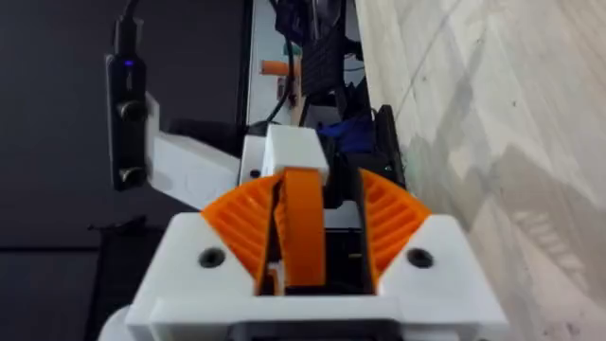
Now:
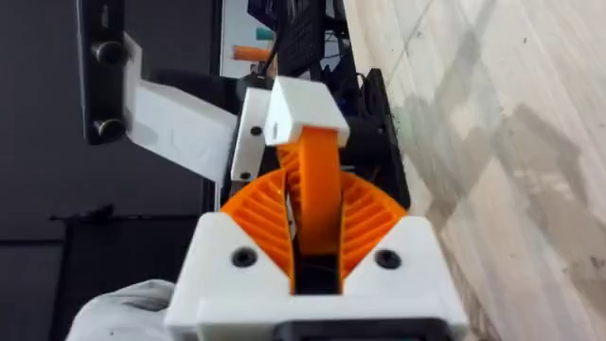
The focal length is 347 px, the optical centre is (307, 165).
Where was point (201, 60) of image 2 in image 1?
[230, 75]
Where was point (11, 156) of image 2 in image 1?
[57, 168]
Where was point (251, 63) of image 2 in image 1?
[279, 78]
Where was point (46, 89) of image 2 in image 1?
[89, 106]
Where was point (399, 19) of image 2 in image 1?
[407, 61]
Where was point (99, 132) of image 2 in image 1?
[124, 178]
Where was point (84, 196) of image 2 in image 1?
[119, 206]
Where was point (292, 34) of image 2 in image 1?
[314, 57]
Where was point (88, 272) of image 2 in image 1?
[121, 279]
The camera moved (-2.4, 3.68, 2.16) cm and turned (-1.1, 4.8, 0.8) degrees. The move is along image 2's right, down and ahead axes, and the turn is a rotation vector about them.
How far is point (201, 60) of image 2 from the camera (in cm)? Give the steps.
Same point in image 1: (230, 75)
Lens distortion: small
With the camera's turn undone = (230, 75) rotated by (1.1, -4.8, -0.8) degrees = (197, 67)
Shift in y = 67 - 60 = 7 px, too small to triangulate
Depth: about 190.1 cm
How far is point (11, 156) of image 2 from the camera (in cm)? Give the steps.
Same point in image 1: (57, 168)
Lens distortion: small
With the camera's turn undone = (57, 168) rotated by (1.1, -4.8, -0.8) degrees = (10, 165)
Shift in y = 165 - 156 = 9 px, too small to triangulate
Depth: about 130.9 cm
